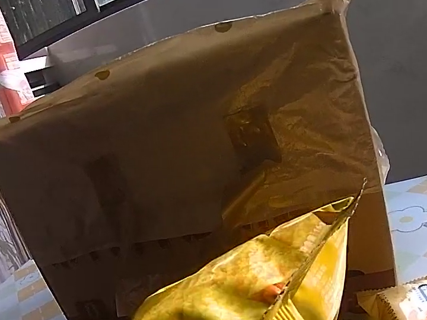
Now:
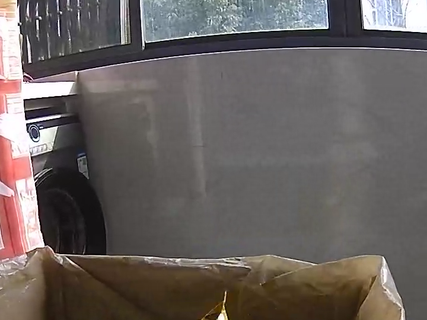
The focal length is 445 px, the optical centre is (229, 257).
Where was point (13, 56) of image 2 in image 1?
[0, 25]
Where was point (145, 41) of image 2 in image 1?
[99, 5]
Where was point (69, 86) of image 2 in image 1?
[43, 60]
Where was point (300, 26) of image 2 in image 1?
out of view
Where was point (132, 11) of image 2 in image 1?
out of view
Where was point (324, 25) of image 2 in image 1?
out of view
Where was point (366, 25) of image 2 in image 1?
out of view
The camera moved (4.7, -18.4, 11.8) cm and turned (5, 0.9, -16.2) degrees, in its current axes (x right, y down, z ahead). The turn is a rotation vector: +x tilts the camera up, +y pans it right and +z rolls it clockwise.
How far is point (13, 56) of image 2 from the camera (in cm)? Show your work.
Match in image 1: (0, 25)
Lens distortion: too large to triangulate
Estimated depth ≈ 70.9 cm
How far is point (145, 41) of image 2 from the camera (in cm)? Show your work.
Match in image 1: (99, 5)
Lens distortion: too large to triangulate
Estimated depth ≈ 144.0 cm
